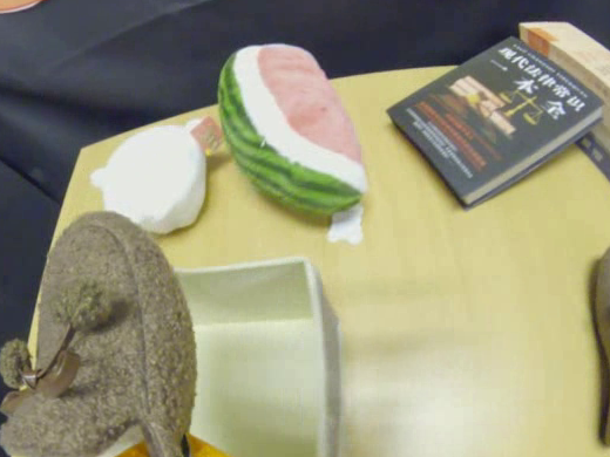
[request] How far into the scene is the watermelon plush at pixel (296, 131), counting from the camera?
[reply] approx. 380 mm
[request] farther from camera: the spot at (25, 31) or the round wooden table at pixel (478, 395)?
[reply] the spot at (25, 31)
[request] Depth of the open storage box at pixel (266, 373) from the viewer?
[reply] approx. 349 mm
